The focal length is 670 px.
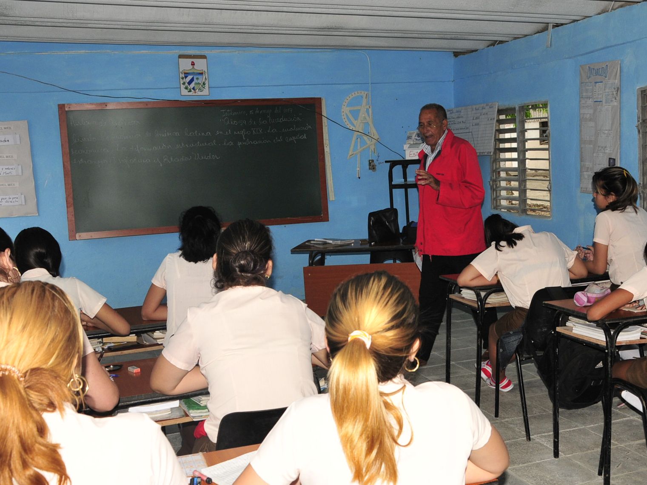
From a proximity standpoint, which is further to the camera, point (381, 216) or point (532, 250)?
point (381, 216)

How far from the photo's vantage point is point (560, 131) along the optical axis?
5.70m

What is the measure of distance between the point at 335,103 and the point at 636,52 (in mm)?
3133

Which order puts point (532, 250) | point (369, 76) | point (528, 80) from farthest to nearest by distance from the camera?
point (369, 76) → point (528, 80) → point (532, 250)

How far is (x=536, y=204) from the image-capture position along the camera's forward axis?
6.13 metres

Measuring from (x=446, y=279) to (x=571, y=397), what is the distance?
1.07 m

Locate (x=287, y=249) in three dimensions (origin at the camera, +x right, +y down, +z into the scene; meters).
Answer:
(-0.38, 0.08, 7.09)

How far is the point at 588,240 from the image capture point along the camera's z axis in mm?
5475

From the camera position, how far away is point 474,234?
476 centimetres

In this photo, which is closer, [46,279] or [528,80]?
[46,279]

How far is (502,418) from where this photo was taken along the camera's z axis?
153 inches

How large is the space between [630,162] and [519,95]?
1.58 meters

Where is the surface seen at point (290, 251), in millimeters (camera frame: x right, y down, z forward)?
(-317, 91, 6475)

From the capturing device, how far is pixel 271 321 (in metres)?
2.09

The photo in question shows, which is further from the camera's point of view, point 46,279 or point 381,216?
point 381,216

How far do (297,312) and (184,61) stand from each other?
4992 millimetres

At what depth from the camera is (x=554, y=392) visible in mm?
3364

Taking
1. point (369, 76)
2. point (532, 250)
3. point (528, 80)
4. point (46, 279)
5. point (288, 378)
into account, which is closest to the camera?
point (288, 378)

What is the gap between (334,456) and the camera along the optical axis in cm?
133

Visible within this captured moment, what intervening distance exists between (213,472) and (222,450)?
14 cm

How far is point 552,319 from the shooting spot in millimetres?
3456

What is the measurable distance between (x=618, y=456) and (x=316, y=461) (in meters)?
2.49

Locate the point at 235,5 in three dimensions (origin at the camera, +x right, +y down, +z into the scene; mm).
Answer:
(-621, -1683, 4742)
